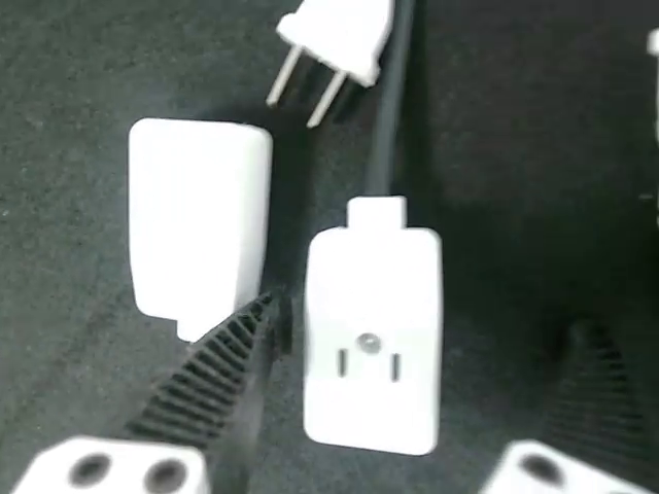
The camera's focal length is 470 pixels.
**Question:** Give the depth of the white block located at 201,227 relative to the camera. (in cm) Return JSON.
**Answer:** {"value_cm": 13.1}

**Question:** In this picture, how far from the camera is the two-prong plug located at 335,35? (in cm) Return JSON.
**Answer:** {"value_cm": 12.5}

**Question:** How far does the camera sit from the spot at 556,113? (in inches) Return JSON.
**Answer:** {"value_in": 4.9}

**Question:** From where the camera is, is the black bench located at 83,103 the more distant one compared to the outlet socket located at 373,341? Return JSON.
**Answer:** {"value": true}

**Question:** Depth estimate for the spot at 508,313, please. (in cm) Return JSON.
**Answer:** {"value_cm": 13.6}

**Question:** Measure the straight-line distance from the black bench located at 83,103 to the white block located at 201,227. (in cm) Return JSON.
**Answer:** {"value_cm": 6.5}

